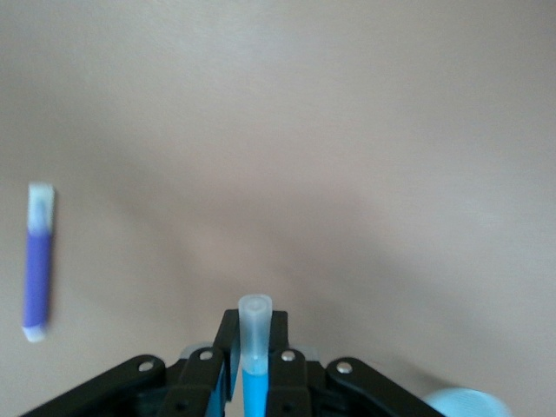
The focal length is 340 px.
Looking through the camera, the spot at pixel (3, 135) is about 10.0 inches away.
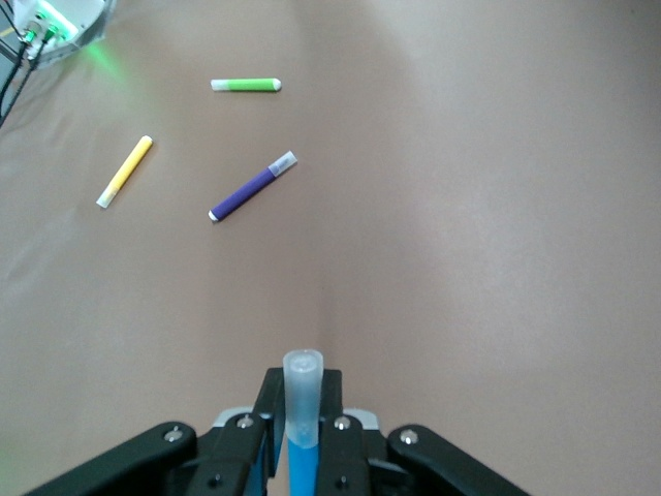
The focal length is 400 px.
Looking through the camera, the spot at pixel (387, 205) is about 16.9 inches away.
